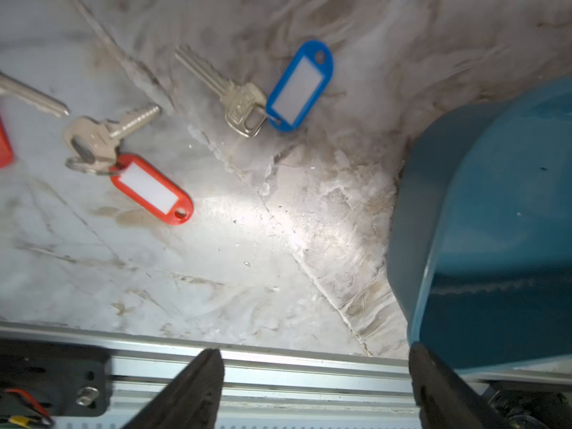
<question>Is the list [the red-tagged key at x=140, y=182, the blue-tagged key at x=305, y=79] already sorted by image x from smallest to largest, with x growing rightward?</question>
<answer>yes</answer>
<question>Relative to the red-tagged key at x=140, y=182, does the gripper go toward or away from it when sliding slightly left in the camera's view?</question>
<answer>toward</answer>
